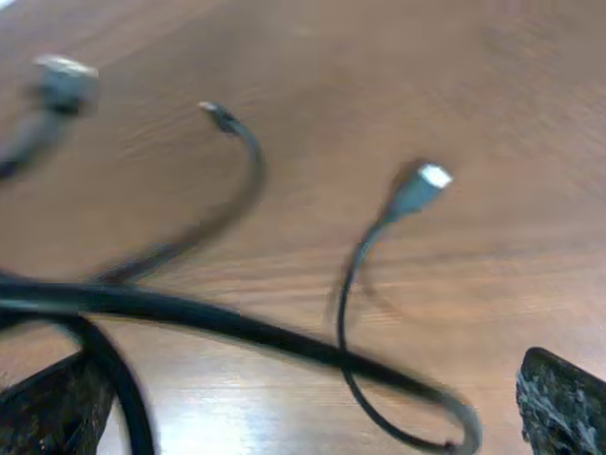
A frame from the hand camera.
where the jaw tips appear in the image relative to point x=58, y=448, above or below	above
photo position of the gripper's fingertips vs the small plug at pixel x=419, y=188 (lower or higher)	lower
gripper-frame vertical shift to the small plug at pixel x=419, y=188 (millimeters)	27 down
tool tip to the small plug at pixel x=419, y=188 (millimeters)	222
